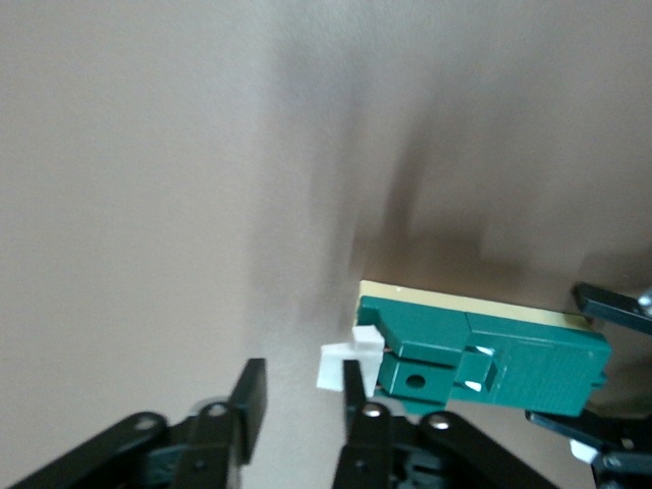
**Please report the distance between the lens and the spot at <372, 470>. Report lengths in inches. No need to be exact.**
About 3 in.

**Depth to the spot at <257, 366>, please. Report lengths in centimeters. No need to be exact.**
About 16 cm.

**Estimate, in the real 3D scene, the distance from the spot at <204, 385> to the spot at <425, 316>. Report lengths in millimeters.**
About 148 mm.

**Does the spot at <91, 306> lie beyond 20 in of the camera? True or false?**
False.

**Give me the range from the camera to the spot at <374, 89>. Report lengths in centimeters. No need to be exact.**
About 17 cm.

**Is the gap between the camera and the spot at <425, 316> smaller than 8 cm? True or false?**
False.

